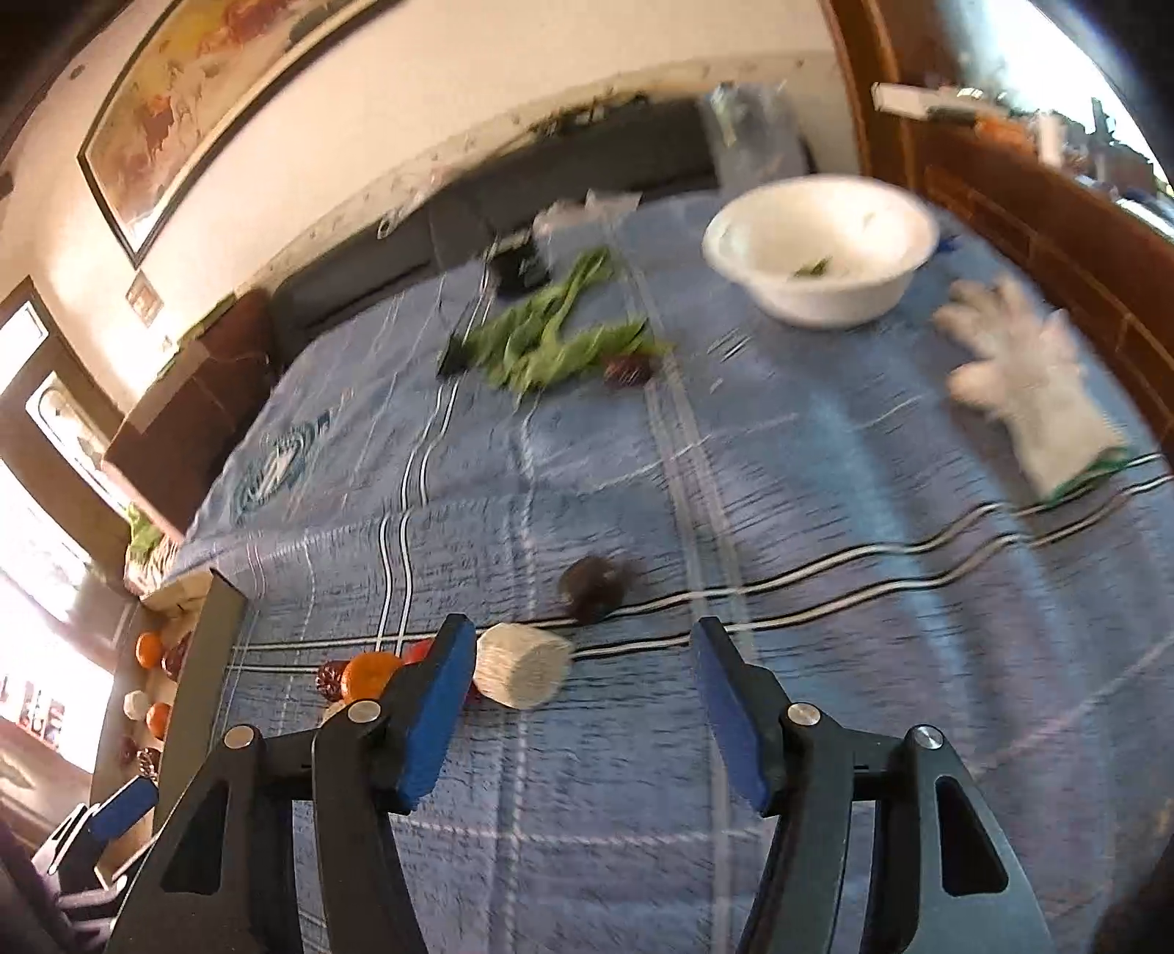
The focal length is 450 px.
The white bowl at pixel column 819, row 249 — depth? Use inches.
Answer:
Roughly 9.8 inches.
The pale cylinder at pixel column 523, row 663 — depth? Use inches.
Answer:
Roughly 5.8 inches.
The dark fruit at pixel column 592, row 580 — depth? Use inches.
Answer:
Roughly 6.6 inches.
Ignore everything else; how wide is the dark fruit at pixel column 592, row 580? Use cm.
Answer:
Something like 2.3 centimeters.
